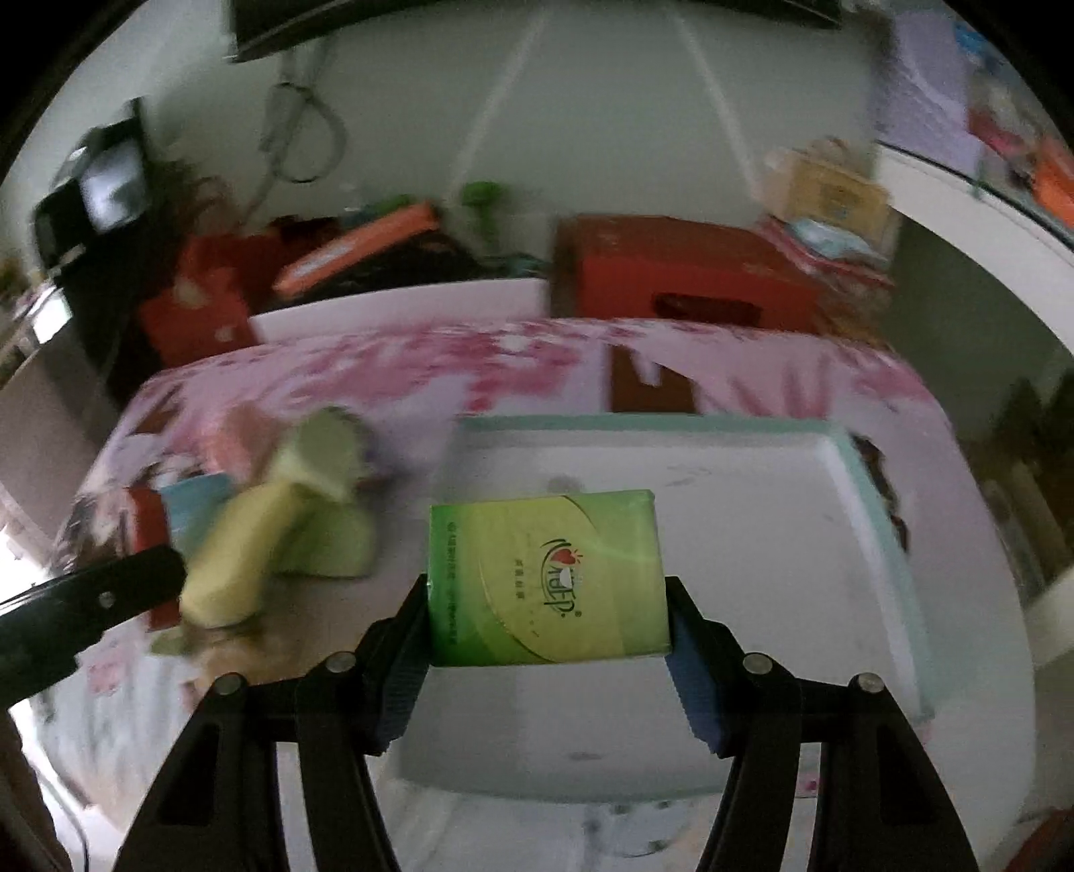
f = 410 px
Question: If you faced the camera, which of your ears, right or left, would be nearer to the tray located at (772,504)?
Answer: Left.

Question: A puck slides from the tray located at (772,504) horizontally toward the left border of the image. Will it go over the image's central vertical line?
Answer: Yes.

